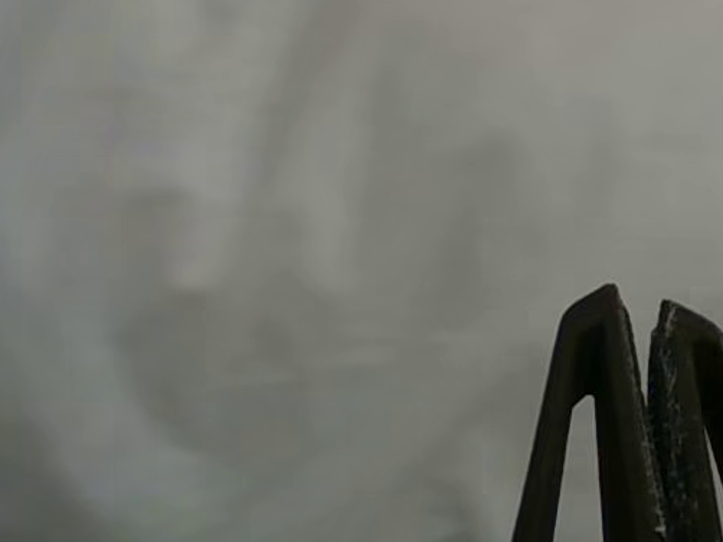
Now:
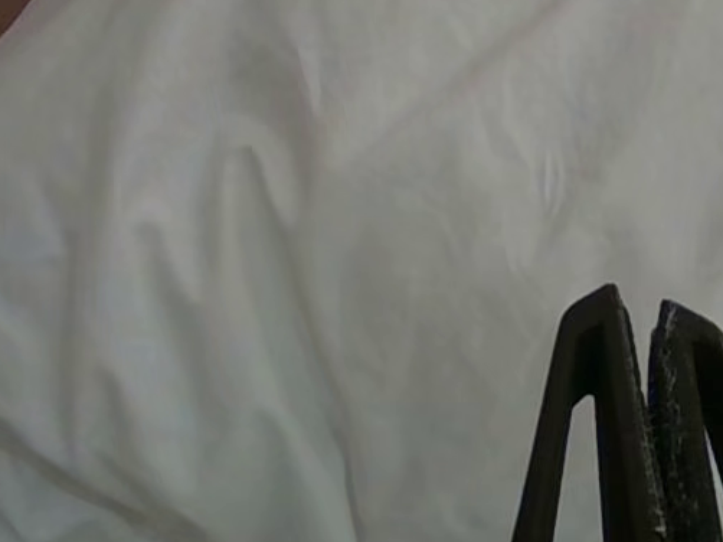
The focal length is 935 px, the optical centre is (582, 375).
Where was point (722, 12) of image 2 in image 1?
[106, 23]
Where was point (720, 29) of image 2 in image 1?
[100, 40]
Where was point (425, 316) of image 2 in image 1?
out of view
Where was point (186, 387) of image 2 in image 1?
out of view
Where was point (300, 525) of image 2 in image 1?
out of view
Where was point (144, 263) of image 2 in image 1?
out of view
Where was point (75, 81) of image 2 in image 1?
out of view
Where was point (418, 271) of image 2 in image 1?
out of view
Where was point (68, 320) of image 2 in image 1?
out of view
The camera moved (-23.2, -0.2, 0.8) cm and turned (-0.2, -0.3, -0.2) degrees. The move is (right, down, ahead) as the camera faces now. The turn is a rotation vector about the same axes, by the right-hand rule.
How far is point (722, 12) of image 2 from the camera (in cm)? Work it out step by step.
Same point in image 1: (106, 23)
Lens distortion: small
Corrected for the turn = (106, 23) rotated by (0.2, 0.3, 0.2) degrees = (113, 19)
Disparity in x = 113 − 722 = -609 px
Pixels from centre = 113 − 582 = -469 px
Depth = (focal length × move right − pixels from centre × move ahead) ÷ disparity = (935 × (-23.2) − (-469) × 0.8) ÷ (-609) = (-21692 − (-375.2)) ÷ (-609) = -21316.8 ÷ (-609) = 35.0 cm
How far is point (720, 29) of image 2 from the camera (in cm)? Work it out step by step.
Same point in image 1: (100, 40)
Lens distortion: small
Corrected for the turn = (100, 40) rotated by (0.2, 0.3, 0.2) degrees = (107, 36)
Disparity in x = 107 − 720 = -613 px
Pixels from centre = 107 − 582 = -475 px
Depth = (focal length × move right − pixels from centre × move ahead) ÷ disparity = (935 × (-23.2) − (-475) × 0.8) ÷ (-613) = (-21692 − (-380)) ÷ (-613) = -21312 ÷ (-613) = 34.8 cm
